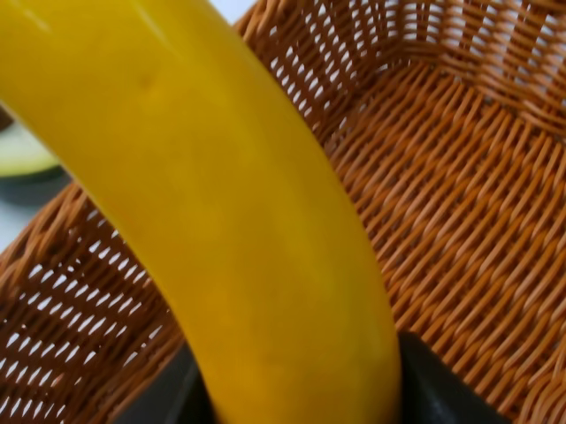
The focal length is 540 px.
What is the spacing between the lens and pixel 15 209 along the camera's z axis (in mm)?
272

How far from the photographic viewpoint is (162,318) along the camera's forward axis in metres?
0.236

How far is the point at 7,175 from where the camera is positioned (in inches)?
10.26
